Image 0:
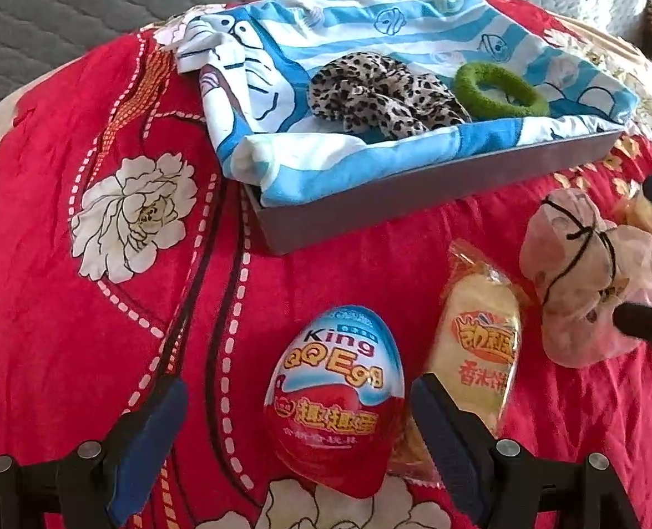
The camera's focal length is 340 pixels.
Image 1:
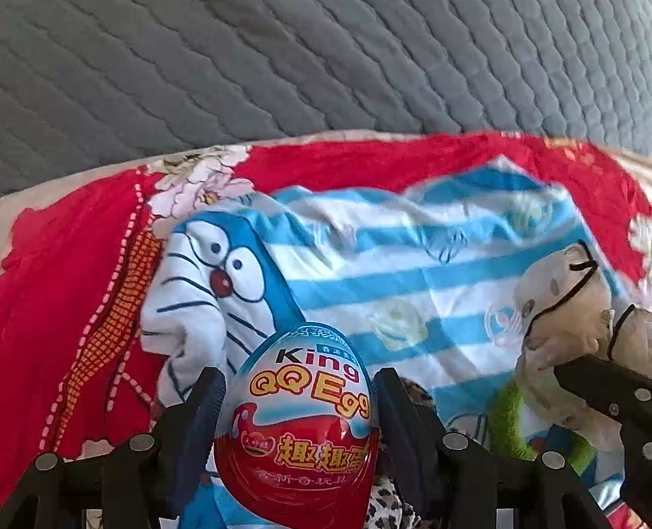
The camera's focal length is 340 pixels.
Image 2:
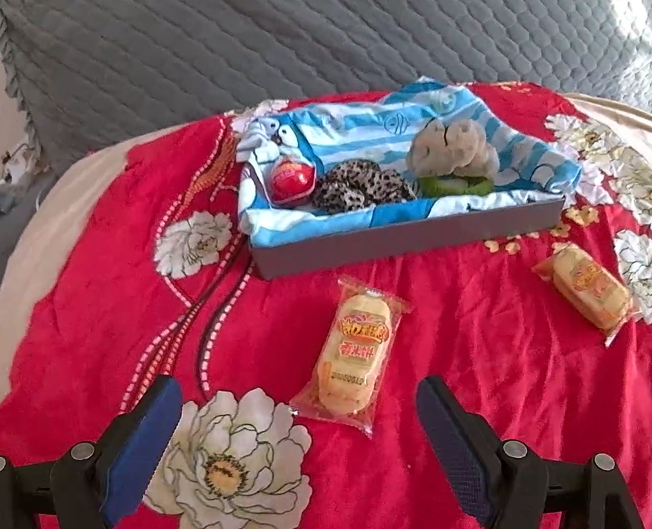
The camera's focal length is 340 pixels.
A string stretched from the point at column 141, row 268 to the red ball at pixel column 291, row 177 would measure 0.171 m.
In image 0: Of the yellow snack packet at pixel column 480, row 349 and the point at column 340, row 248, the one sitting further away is the point at column 340, row 248.
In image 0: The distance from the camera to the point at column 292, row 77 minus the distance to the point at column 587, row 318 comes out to 0.125 m.
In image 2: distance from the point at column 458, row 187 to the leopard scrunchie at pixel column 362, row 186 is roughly 0.092 m
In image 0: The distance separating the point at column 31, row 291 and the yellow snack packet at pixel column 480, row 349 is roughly 0.226 m.
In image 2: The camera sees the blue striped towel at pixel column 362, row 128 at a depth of 0.419 m.
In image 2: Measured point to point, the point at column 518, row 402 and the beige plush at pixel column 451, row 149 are 0.220 m apart.
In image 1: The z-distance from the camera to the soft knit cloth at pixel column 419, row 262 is 0.237 m.
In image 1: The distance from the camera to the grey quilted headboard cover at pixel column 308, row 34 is 0.326 m.
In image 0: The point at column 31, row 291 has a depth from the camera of 0.139 m.
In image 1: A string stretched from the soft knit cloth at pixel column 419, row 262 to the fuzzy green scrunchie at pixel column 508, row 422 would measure 0.125 m.
